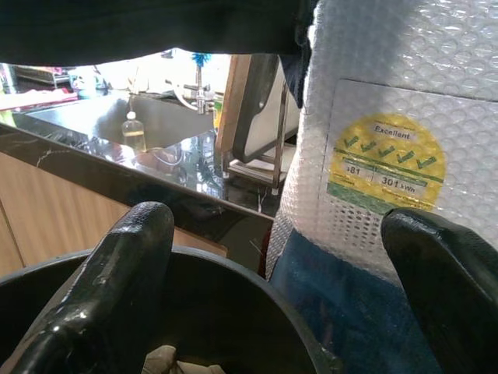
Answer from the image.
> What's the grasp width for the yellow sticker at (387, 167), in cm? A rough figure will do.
It's about 8 cm across.
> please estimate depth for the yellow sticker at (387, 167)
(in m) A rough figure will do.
Maybe 0.24 m.
